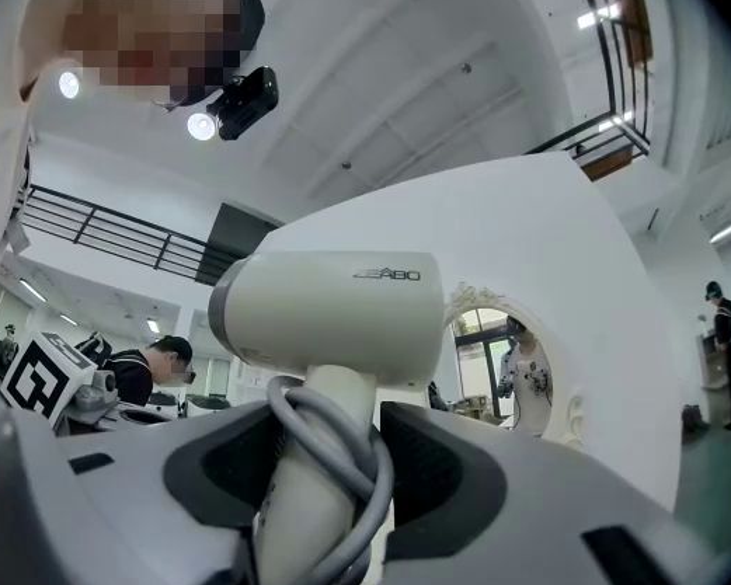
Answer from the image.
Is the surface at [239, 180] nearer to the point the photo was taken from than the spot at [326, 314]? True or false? false
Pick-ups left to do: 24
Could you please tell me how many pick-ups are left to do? 24 pick-ups
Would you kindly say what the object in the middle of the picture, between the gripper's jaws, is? A hair dryer
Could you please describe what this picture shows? A gripper holds a pale hair dryer with its cord wrapped around the handle, in front of a white panel with an ornate mirror, in a bright room with a few people and an upper-level railing.
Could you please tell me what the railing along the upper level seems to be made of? Dark metal, it seems
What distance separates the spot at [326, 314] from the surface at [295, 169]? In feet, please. 17.9 ft
